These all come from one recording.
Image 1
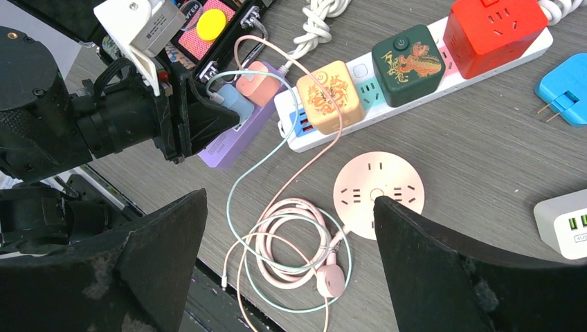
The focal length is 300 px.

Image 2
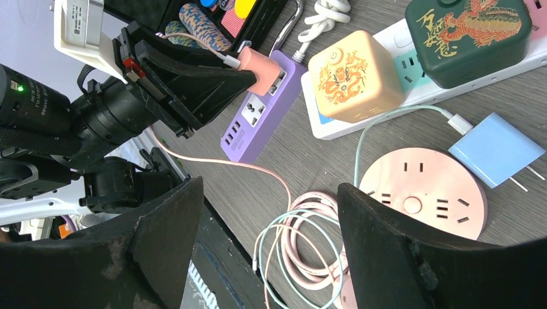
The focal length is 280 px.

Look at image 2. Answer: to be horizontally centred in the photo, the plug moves left.
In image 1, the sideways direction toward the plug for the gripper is right.
